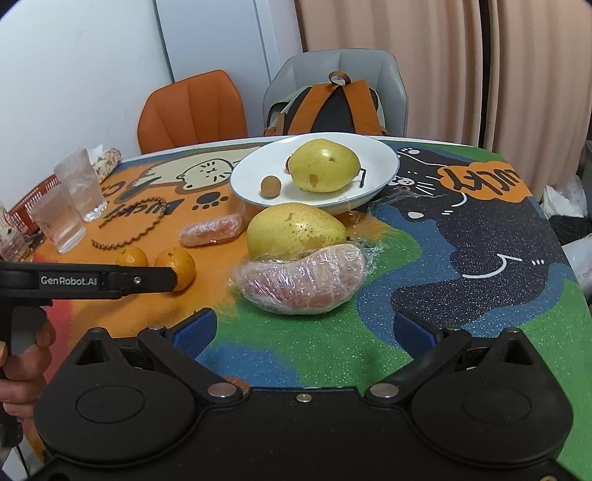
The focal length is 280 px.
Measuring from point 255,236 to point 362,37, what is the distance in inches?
56.97

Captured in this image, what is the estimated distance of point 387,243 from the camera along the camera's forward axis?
0.258 m

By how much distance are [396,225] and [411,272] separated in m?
0.065

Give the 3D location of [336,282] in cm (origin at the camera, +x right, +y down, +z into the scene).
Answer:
(2.2, 2.7, 19.0)

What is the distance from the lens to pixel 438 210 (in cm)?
28.5

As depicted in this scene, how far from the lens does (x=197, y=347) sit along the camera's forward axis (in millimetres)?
108

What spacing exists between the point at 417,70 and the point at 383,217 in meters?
1.325

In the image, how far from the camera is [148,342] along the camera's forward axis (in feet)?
0.246

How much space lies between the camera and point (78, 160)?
13.43 inches

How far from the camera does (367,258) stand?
0.195 m

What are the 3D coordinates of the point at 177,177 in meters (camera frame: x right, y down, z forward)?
(-0.233, -0.123, 0.463)

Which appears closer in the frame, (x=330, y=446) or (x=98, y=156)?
(x=330, y=446)

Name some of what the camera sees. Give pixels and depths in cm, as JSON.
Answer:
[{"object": "longan", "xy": [269, 185], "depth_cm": 32.6}, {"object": "loose pear", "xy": [293, 229], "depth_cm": 20.7}, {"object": "white plate", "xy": [384, 162], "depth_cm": 31.9}]

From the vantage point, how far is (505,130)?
1144 millimetres

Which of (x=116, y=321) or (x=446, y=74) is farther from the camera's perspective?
(x=446, y=74)

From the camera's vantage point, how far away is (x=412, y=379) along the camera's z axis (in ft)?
0.198

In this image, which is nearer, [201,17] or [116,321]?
[116,321]

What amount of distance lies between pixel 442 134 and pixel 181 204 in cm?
148.1
